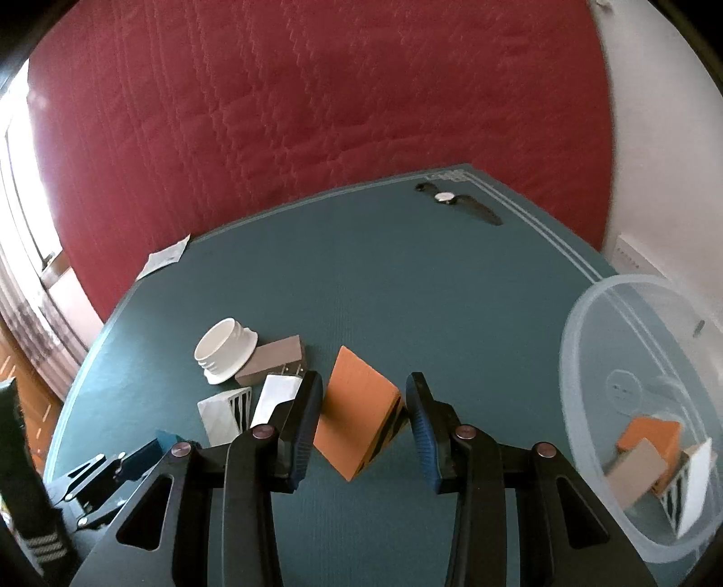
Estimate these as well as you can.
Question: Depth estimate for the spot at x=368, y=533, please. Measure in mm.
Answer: 113 mm.

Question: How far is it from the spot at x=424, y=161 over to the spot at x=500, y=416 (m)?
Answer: 0.503 m.

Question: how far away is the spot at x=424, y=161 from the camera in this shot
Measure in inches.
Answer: 19.6 in.

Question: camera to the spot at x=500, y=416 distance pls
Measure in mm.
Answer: 147 mm.

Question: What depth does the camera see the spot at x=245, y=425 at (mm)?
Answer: 174 mm.

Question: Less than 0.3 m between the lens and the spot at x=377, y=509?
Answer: Yes.

